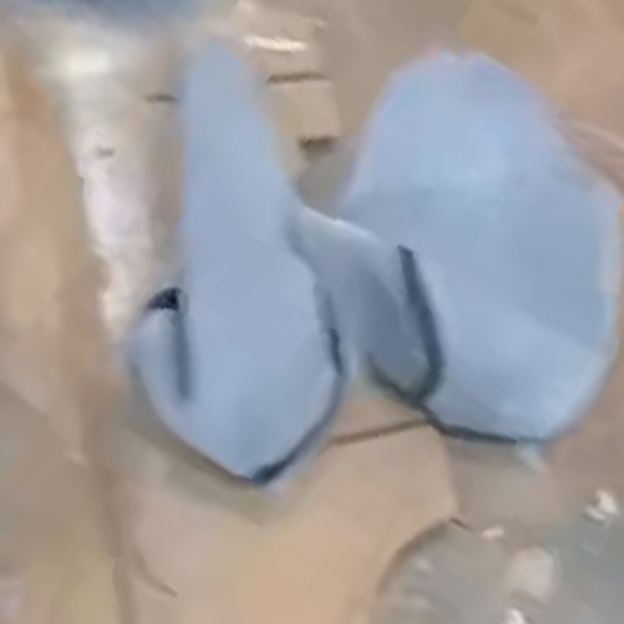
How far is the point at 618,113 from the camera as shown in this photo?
886 mm

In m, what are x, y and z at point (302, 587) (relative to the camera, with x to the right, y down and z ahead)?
(-0.005, 0.146, 0.693)

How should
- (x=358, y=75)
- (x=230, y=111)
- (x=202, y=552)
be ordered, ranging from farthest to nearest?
1. (x=358, y=75)
2. (x=230, y=111)
3. (x=202, y=552)

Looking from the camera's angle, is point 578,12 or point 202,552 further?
point 578,12

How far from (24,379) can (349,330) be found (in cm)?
18.4

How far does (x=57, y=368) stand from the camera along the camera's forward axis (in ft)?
2.383

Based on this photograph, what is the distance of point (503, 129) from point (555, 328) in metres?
0.143

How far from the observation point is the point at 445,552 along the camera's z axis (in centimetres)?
72.7

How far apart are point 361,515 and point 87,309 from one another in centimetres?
19.5

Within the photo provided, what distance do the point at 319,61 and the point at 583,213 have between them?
19.9 centimetres

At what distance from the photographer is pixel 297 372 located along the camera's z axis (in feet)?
2.345

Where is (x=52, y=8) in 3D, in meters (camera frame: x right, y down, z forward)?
(-0.165, -0.193, 0.810)

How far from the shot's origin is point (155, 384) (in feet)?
2.354

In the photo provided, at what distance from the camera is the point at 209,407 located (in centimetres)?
70.2

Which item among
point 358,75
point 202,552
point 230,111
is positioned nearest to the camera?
point 202,552

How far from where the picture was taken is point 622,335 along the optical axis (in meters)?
0.821

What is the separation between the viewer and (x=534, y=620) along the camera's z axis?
730 mm

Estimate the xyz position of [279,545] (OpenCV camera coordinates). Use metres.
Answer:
(-0.018, 0.125, 0.697)

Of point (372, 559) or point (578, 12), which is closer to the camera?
point (372, 559)

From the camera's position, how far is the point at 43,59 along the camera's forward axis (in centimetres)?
79.9

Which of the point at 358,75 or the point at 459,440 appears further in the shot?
the point at 358,75

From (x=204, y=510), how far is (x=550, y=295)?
0.898ft

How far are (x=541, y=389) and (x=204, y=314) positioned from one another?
0.683ft
